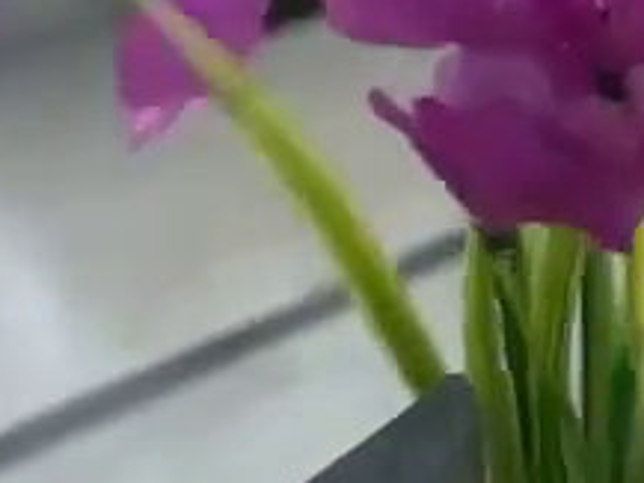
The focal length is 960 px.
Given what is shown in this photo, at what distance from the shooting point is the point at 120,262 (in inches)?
80.53

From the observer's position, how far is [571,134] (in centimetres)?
10.5

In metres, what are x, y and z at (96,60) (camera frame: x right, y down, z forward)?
(-0.571, -0.479, 2.741)

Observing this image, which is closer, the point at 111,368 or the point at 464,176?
the point at 464,176

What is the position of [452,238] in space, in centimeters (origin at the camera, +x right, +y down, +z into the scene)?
(26.1, -0.6, 189.7)

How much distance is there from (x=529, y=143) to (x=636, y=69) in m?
0.015

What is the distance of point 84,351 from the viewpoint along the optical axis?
1.863m

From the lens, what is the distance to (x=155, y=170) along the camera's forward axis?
2.272 metres

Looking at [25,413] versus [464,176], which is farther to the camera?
[25,413]

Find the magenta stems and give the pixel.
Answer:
(600, 419)

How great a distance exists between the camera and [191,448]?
1613 mm

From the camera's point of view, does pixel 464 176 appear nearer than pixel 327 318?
Yes

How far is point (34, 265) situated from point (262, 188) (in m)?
0.471

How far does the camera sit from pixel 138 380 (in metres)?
1.766

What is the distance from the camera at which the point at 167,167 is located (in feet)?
7.453

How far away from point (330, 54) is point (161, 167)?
1.877 ft

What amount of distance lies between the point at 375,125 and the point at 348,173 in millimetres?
179

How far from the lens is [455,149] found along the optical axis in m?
0.110
